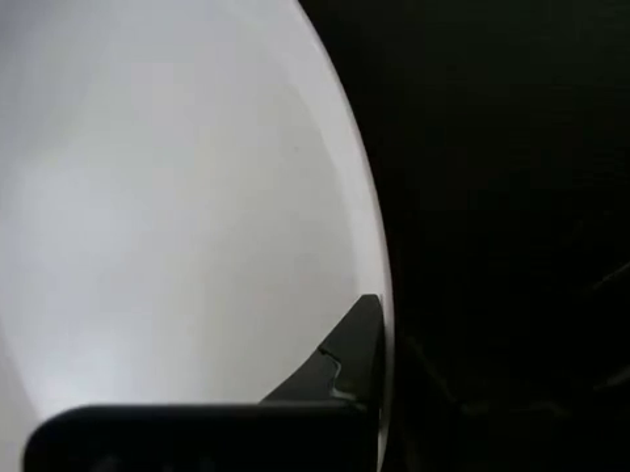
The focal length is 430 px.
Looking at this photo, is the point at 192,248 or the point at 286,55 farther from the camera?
the point at 192,248

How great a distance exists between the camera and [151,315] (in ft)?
0.58

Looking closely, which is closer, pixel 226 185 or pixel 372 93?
pixel 372 93

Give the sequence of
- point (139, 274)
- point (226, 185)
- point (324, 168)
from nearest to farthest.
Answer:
point (324, 168) → point (226, 185) → point (139, 274)

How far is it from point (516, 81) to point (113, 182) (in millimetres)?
159

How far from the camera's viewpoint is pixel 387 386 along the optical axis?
3.56 inches

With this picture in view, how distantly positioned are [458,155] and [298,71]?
0.06 metres

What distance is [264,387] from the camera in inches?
5.82

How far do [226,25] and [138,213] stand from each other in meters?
0.08

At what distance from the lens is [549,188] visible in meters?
0.11

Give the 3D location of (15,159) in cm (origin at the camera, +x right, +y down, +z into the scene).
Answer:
(-14.4, -3.7, 21.3)

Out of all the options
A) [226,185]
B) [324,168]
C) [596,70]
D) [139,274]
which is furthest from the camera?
[139,274]

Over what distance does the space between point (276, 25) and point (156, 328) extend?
12.3 cm

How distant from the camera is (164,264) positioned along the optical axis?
173 millimetres

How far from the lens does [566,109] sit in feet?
0.35

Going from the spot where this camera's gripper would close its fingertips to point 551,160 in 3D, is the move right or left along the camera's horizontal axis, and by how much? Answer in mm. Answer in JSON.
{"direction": "right", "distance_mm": 47}

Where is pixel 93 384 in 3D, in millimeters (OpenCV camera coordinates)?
(-97, 66, 193)

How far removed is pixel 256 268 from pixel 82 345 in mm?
103

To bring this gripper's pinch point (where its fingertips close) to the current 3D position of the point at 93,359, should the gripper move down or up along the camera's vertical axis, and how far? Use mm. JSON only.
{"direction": "down", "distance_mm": 35}

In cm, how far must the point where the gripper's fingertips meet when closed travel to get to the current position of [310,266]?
3.7

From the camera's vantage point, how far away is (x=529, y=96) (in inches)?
4.43

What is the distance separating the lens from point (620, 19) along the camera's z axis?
0.327ft

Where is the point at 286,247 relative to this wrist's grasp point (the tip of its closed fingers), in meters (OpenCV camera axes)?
(-0.027, -0.016, 0.035)

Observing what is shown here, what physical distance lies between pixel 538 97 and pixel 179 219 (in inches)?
5.14

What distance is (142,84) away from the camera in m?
0.17

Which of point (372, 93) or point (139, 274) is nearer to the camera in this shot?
point (372, 93)

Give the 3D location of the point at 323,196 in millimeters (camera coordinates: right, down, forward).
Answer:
(3, -13, 135)
